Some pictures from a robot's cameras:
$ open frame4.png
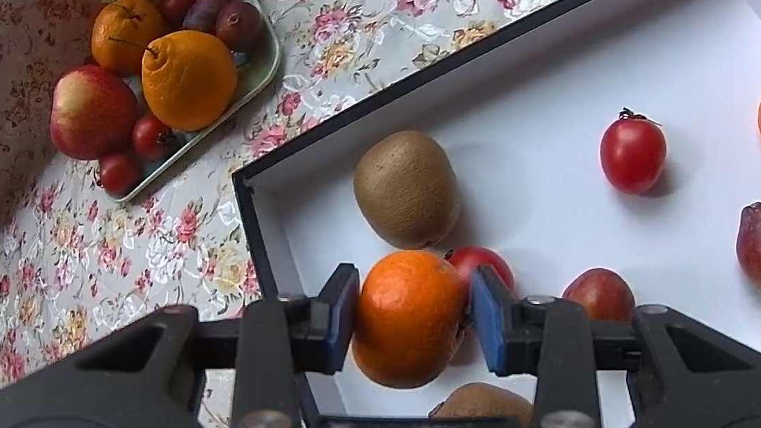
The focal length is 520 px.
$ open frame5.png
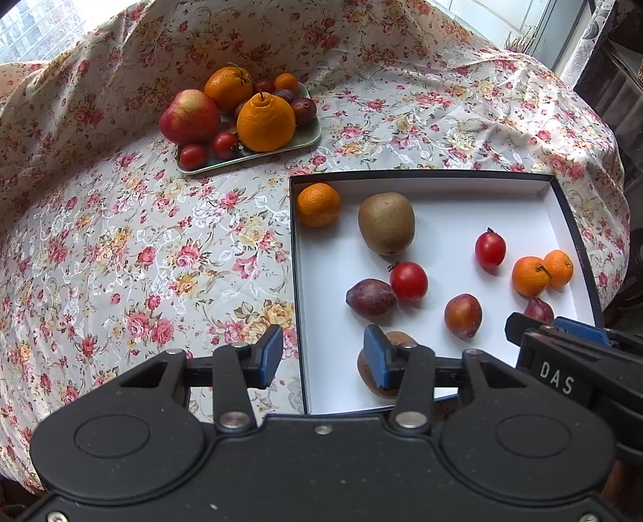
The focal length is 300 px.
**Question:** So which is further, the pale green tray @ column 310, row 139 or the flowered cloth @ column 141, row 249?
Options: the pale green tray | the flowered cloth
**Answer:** the pale green tray

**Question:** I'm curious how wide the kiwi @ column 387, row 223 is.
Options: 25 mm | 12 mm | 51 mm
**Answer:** 51 mm

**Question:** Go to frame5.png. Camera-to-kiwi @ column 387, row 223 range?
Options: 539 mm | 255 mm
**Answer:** 255 mm

